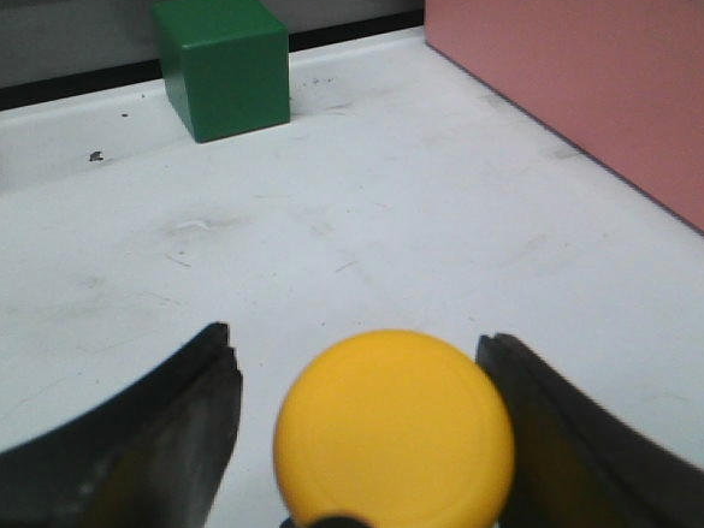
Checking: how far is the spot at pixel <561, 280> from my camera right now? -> ~22 cm
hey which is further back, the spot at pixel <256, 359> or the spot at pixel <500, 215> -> The spot at pixel <500, 215>
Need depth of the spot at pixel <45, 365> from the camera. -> ~19 cm
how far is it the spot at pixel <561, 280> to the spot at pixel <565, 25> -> ~12 cm
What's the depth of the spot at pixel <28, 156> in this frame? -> ~27 cm
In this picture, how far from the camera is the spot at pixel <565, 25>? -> ~26 cm
